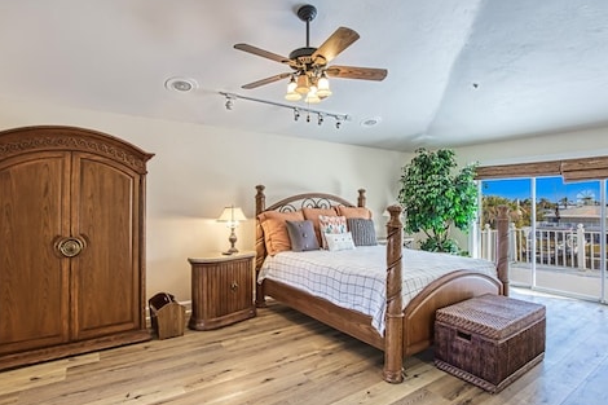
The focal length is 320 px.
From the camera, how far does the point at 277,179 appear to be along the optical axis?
4.84 metres

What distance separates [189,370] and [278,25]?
296 centimetres

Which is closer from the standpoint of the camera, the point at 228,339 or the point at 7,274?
the point at 7,274

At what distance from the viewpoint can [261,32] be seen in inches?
105

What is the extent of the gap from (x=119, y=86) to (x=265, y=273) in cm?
266

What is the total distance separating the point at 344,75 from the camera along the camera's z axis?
239 cm

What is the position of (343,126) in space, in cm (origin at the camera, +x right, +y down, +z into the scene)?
(61, -118, 487)

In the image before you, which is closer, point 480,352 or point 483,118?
point 480,352

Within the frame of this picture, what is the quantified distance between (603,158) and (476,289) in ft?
9.67

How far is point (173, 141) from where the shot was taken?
4007mm

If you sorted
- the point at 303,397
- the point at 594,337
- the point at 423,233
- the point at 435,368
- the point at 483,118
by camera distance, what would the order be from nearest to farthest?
the point at 303,397, the point at 435,368, the point at 594,337, the point at 483,118, the point at 423,233

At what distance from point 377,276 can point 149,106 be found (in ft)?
10.1

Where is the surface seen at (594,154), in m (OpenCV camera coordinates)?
(4.05, -0.67, 4.36)

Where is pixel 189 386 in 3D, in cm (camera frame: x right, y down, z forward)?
(-87, 140, 242)

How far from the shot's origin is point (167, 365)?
8.99ft

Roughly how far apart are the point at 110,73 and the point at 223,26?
125cm

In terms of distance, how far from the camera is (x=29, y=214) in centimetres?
271

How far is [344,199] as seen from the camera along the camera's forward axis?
5.59m

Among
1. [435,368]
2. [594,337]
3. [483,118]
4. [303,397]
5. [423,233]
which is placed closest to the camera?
[303,397]

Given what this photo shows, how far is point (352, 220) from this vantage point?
471 centimetres

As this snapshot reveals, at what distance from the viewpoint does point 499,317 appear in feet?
8.27

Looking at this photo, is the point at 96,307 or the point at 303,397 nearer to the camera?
the point at 303,397

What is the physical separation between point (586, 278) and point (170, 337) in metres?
6.28
